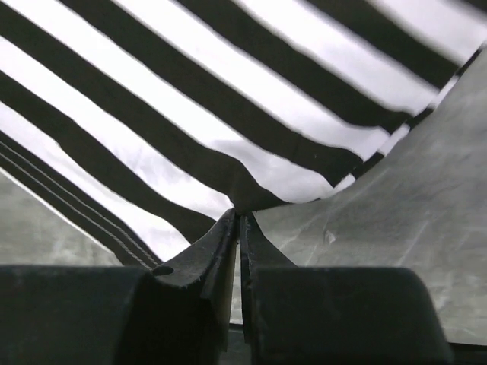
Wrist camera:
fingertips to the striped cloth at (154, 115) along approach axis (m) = 0.063
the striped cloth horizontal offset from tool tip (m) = 0.052 left
